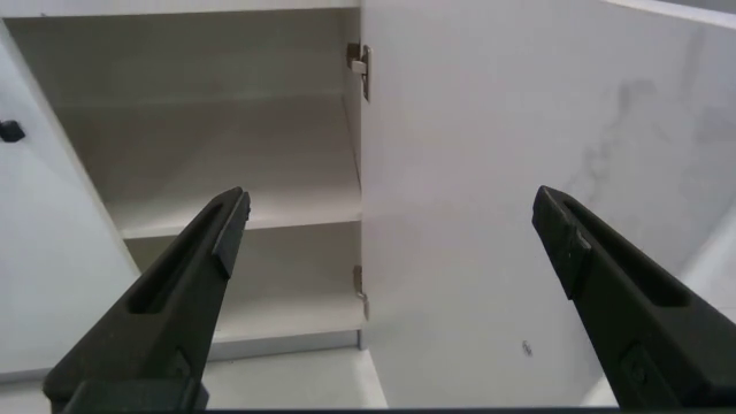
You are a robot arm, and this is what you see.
Q: In terms of distance to the camera, which is greater: the spot at 273,212 or the spot at 305,289?
A: spot at 305,289
Q: Please compare the spot at 62,326 and the spot at 506,185 and say which is nearer to the camera.
A: spot at 506,185
Q: Is it more than 1000 mm from the camera to the spot at 289,35? Reply YES or NO.
A: NO
Q: Calculate the distance from the spot at 506,185 to the spot at 289,35. Use mm.
A: 747
Q: How far off is the spot at 583,124 from whoever took this picture in mm?
A: 152
Q: how far the spot at 676,319 from the spot at 62,326
Use mm.
A: 855
